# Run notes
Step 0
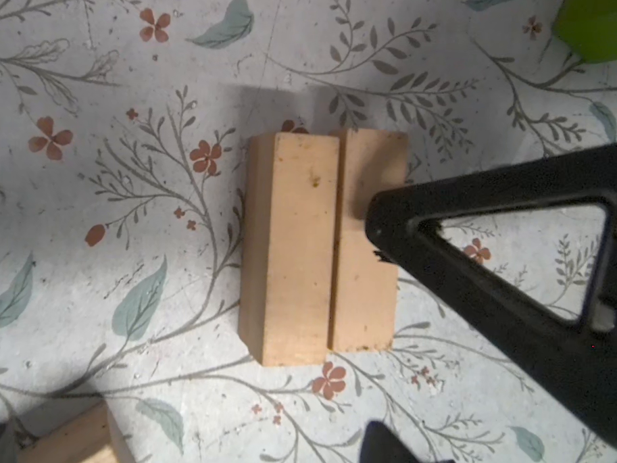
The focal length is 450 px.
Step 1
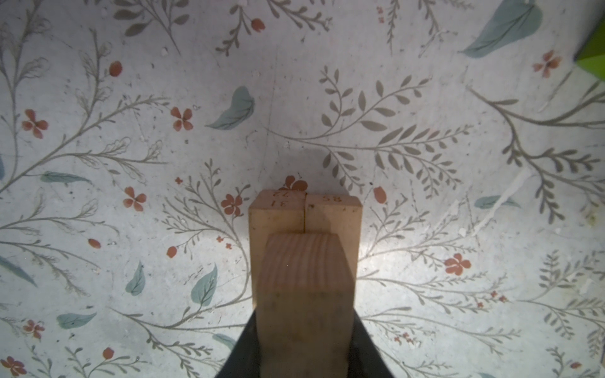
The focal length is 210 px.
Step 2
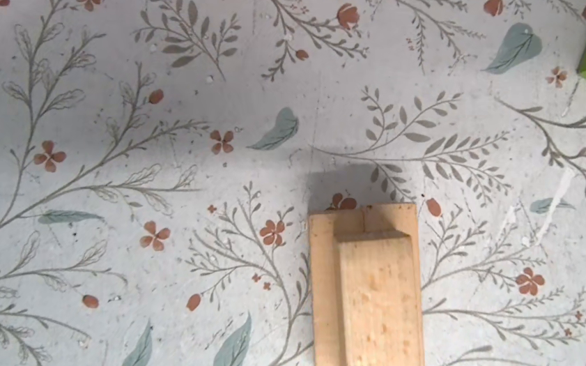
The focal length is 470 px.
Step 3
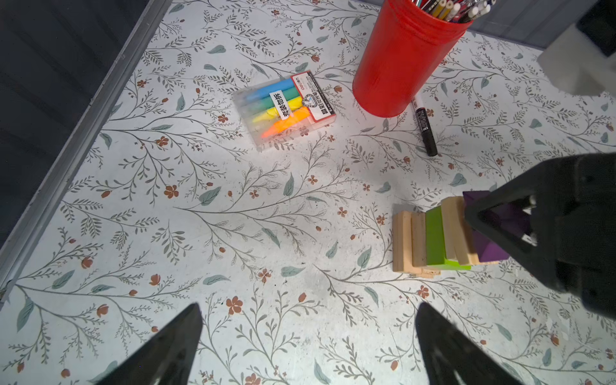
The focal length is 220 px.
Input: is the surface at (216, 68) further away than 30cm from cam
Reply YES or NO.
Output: YES
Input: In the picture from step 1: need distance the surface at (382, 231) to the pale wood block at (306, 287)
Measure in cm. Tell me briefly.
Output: Looks like 7.6cm.
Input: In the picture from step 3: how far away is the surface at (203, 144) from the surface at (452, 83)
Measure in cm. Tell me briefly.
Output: ~47.1cm
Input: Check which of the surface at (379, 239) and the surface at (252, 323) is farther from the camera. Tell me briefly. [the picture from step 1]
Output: Looks like the surface at (379, 239).
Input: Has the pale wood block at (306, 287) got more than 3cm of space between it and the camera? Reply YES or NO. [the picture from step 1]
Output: YES
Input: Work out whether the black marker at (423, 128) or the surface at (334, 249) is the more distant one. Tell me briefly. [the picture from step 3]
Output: The black marker at (423, 128).
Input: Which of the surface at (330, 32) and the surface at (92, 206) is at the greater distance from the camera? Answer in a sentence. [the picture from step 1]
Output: The surface at (92, 206) is further away.
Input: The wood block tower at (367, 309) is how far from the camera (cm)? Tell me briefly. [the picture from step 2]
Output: Roughly 18.1cm.
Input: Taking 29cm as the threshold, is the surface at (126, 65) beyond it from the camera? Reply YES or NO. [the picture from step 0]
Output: NO
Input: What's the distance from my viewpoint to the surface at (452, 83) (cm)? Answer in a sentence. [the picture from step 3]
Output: That's 42.6cm.
